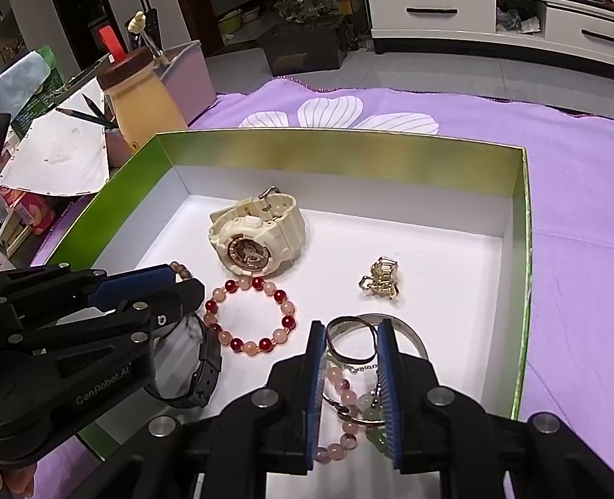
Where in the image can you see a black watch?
(191, 366)

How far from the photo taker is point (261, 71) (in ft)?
5.728

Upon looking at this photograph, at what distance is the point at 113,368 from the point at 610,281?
0.265 m

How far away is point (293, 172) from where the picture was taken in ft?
0.767

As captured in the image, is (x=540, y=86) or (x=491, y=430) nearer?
(x=491, y=430)

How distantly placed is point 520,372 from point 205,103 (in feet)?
1.572

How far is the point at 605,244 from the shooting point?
174 mm

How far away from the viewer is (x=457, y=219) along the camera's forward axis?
0.204 metres

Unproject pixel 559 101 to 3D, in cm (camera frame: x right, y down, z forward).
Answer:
(97.5, -59.0, 100.9)

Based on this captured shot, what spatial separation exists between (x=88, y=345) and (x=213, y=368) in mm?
89

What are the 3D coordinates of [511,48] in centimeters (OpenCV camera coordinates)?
(92.5, -95.0, 121.6)

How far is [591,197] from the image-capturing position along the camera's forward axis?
200 millimetres

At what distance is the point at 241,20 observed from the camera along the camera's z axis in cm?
271.5

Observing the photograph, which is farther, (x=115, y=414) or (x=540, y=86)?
(x=540, y=86)

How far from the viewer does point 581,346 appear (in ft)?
0.468

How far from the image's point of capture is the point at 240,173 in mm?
258

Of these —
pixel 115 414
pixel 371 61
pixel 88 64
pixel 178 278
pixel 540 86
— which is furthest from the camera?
pixel 88 64

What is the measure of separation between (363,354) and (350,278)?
52 mm
